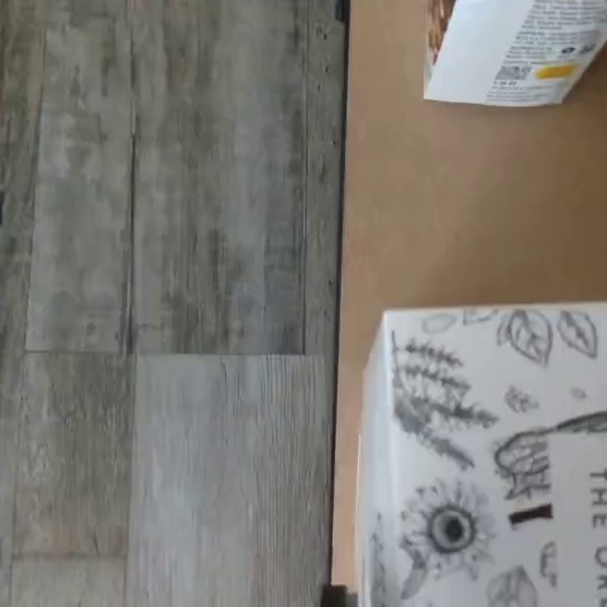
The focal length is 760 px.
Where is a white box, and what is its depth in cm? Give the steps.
Pixel: (516, 53)
Edges: (426, 53), (597, 53)
Span in the image = 597 - 426 = 171 px
Real span: about 6.1 cm
Distance = focal length * real span / span in the image = 760 * 6.1 / 171 = 27.1 cm
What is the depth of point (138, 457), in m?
0.37
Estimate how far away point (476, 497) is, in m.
0.12
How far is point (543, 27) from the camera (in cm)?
25.0
